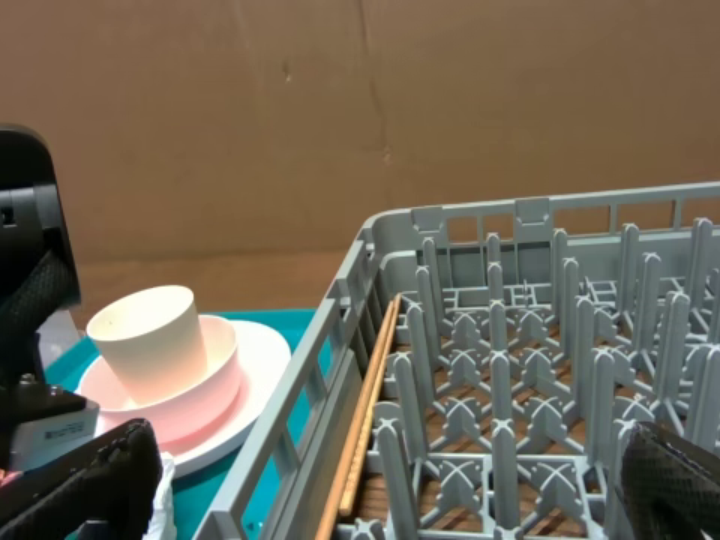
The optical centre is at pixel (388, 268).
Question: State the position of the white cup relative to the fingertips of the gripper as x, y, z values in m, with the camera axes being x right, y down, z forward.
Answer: [-0.168, 0.011, 0.239]

